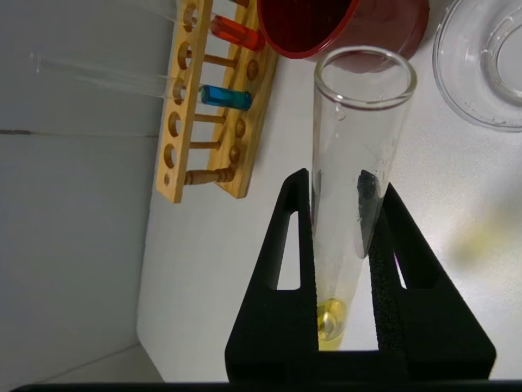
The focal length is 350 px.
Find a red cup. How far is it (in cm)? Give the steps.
Position in the image: (307, 26)
Opposite edges: (261, 30), (424, 30)
Size in pixels = 424 − 261 = 163 px
True size ≈ 11.0 cm
Distance from the camera = focal length × true size ÷ size in pixels = 350 × 11.0 ÷ 163 = 23.6 cm
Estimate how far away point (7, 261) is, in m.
0.463
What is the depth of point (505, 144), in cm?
21.7
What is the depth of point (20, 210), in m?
0.450
